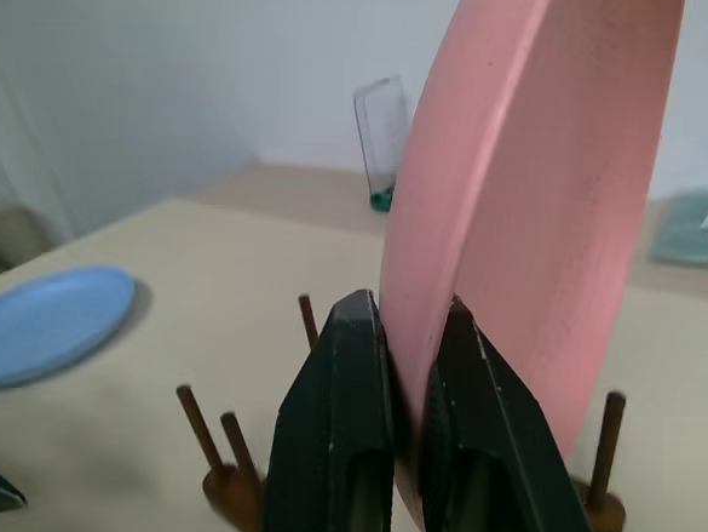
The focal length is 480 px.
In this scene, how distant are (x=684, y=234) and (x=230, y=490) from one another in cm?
46.1

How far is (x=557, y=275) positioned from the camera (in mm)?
190

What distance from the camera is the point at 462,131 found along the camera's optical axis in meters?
0.063

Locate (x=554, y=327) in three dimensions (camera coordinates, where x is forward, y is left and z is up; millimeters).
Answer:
(193, -81, -25)

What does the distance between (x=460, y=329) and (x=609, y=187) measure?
0.160m

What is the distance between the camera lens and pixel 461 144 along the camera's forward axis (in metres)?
0.062

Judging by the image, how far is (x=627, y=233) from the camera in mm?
207

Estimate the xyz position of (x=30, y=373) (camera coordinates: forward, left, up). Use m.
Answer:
(0.422, 0.293, -0.098)

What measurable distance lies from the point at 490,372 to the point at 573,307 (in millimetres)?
152

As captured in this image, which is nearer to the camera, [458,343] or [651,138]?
[458,343]

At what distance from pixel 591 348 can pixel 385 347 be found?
0.166 m

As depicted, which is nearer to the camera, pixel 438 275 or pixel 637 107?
pixel 438 275

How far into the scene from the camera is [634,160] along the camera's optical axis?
19.7cm

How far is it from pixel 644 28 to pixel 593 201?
6.4 cm

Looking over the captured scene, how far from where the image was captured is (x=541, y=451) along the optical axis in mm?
59

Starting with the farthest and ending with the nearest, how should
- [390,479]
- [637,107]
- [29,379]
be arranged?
[29,379], [637,107], [390,479]

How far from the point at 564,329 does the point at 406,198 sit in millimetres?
153

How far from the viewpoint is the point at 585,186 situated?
18.8cm

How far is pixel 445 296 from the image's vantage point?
0.207 ft

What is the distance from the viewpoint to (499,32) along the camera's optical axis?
0.064m

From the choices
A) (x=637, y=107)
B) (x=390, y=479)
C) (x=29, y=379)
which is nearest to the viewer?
(x=390, y=479)

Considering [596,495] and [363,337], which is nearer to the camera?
[363,337]

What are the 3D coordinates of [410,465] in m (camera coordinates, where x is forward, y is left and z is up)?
(0.067, -0.008, -0.028)
